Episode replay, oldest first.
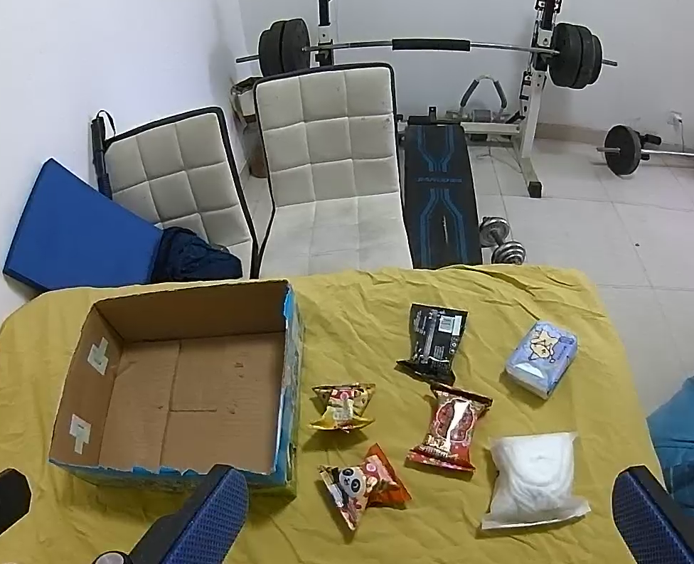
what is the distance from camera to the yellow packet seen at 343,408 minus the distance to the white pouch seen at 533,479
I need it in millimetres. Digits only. 113
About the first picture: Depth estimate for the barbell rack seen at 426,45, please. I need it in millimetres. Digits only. 1697
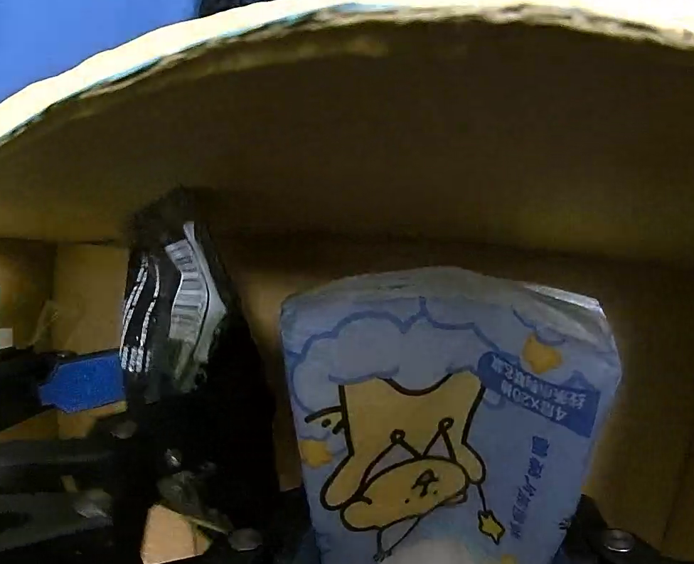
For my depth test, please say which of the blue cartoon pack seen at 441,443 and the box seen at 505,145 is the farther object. blue cartoon pack
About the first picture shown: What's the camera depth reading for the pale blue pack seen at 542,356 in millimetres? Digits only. 533
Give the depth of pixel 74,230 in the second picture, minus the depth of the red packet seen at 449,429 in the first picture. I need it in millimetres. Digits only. -323
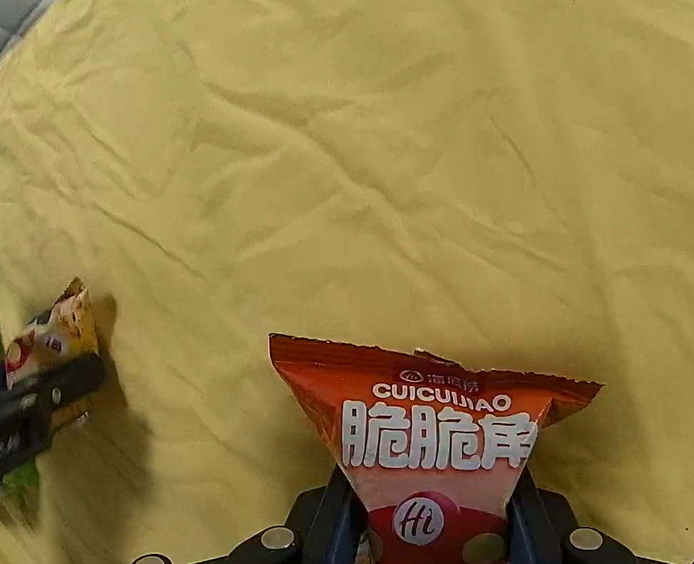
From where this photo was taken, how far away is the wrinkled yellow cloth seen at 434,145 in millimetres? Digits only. 133
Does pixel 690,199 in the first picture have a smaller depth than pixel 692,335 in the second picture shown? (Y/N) N.
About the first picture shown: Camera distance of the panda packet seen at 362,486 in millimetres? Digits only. 442
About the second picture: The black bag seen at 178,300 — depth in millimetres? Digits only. 121
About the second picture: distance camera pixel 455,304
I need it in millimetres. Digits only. 80
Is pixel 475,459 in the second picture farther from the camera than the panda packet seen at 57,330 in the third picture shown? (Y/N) N.
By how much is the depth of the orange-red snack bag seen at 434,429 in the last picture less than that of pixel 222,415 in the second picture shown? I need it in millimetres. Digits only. 39
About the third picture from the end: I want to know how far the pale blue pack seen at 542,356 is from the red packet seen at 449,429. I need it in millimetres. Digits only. 163
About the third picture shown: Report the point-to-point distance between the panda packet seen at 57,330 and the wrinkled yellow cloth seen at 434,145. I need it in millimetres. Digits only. 169
